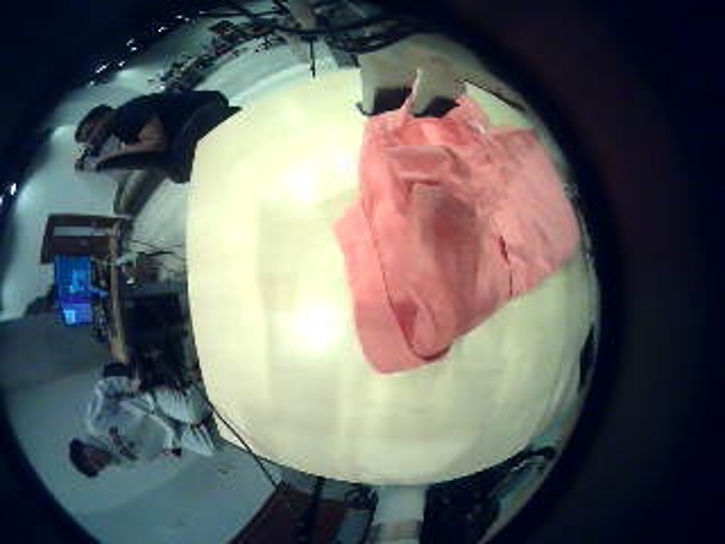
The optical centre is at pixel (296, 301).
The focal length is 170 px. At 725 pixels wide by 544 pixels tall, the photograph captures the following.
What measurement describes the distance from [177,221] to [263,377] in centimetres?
228.7

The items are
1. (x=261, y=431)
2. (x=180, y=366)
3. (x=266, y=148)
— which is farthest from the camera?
(x=180, y=366)

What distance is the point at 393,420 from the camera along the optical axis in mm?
170

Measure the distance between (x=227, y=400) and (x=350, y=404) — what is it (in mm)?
242

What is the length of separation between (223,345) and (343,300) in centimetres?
22.1

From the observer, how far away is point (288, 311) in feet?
0.714

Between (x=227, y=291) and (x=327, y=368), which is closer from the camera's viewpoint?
(x=327, y=368)

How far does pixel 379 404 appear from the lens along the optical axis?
0.580 ft

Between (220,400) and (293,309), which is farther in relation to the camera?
(220,400)

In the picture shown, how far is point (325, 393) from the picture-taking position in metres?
0.206

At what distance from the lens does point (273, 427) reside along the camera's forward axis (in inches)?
10.03

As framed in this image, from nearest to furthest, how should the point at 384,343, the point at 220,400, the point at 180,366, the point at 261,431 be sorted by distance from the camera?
1. the point at 384,343
2. the point at 261,431
3. the point at 220,400
4. the point at 180,366

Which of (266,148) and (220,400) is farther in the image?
(220,400)

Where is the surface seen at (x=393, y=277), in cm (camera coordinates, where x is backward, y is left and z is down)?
(-15.2, -9.5, -2.4)

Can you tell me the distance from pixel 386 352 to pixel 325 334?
9.1cm

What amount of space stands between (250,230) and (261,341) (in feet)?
0.539

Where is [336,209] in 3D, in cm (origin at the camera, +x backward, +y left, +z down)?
(-17.9, -4.6, -10.7)

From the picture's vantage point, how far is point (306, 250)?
0.199 metres

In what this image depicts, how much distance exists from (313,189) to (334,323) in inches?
6.57

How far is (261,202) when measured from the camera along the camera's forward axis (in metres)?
0.220

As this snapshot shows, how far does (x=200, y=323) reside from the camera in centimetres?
30.6

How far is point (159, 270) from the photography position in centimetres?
188.4

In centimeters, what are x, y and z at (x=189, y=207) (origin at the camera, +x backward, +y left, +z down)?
(-30.1, 23.4, -20.6)
